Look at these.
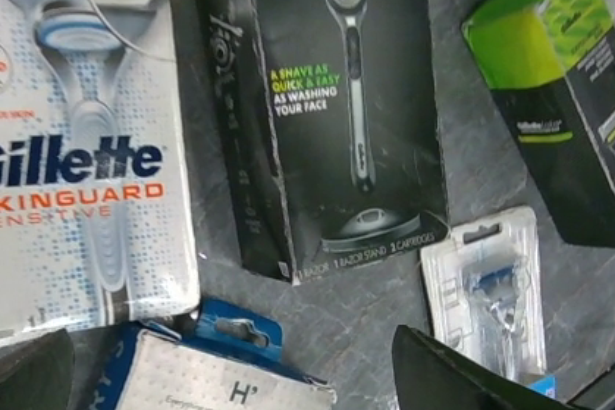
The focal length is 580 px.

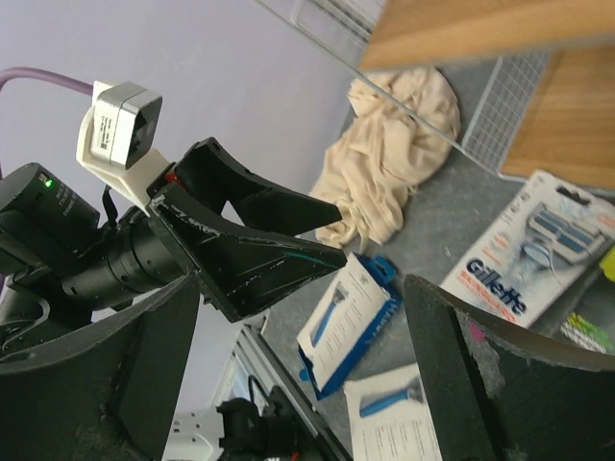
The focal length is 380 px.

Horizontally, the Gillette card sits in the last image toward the right.
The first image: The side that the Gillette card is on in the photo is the left.
